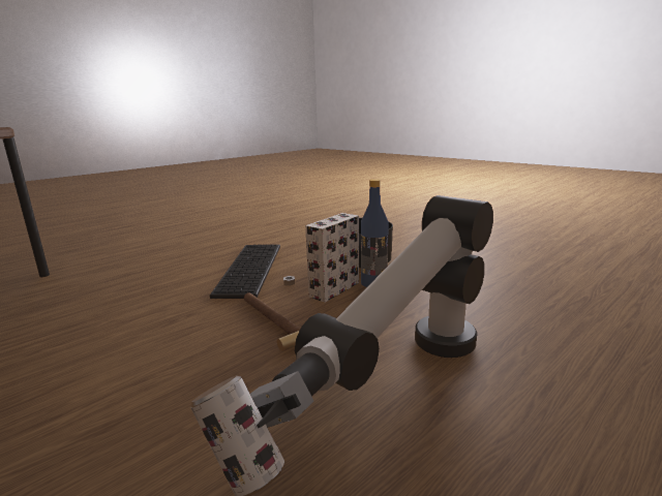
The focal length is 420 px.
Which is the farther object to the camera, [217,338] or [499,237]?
[499,237]

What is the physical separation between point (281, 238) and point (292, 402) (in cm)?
118.4

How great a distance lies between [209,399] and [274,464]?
0.107 meters

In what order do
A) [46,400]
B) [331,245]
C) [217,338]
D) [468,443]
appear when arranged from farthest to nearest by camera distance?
[331,245]
[217,338]
[46,400]
[468,443]

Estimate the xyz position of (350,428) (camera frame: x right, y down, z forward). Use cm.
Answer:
(3.1, 29.0, 67.0)

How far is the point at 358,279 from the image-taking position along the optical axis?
3.983ft

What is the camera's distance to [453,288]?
0.802 meters

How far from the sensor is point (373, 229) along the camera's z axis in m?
1.127

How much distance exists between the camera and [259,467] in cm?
47.0

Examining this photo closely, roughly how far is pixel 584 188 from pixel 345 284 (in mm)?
1971

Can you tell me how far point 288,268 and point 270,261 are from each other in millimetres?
65

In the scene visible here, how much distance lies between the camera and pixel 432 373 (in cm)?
80.0

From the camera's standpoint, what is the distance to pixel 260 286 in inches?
46.56

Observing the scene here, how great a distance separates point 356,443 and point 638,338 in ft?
2.244

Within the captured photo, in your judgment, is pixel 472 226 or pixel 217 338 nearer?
pixel 472 226

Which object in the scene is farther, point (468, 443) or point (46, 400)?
point (46, 400)

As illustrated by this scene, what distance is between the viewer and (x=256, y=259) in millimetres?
1382

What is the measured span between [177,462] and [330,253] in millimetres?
601

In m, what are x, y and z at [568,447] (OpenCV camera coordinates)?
(0.353, 0.298, 0.620)

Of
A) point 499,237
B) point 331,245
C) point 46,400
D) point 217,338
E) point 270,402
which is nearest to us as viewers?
point 270,402

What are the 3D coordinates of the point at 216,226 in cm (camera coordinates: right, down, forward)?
(-50.7, -9.4, 185.1)

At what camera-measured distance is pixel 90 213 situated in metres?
2.168

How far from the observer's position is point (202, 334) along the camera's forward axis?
3.164 ft
